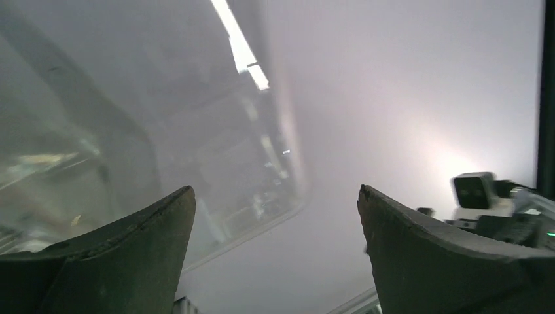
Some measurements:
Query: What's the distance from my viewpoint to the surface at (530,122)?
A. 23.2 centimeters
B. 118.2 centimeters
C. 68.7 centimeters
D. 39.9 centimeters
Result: C.
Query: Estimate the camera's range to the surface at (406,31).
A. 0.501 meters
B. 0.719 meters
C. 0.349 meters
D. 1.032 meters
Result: A.
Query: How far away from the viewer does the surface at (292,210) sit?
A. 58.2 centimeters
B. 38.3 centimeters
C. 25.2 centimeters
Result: A.
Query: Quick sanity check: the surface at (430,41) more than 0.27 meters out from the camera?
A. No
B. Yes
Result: B.
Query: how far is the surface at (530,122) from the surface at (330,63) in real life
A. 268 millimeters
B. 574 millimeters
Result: B.
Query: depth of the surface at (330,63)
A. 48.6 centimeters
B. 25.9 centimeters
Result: A.
